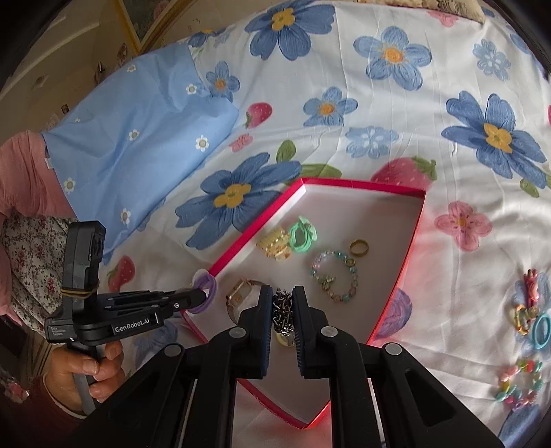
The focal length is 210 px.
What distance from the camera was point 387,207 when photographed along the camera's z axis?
0.259 meters

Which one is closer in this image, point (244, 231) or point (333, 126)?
point (244, 231)

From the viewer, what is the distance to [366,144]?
37.7 centimetres

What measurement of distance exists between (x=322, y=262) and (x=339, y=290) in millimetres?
46

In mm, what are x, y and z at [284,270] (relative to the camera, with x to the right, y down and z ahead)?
(6, 42, 259)

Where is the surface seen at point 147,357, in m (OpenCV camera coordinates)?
(-0.165, 0.152, 0.196)

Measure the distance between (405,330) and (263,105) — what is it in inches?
26.24

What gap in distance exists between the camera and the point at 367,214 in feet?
0.882

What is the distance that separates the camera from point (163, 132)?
561 mm

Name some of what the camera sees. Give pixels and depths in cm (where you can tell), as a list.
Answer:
- red-rimmed white box [410,241]
- bead bracelet [517,384]
- blue pillow [138,128]: 57.5 cm
- silver chain [282,312]

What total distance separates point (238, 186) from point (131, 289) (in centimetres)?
31.8

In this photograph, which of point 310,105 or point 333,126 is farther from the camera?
point 310,105

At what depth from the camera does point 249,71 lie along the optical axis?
0.504 m

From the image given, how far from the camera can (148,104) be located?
573mm

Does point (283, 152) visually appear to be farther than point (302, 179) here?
Yes

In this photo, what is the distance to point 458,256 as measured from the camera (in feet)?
0.563

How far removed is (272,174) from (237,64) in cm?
44.5

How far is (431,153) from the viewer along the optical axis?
0.933ft
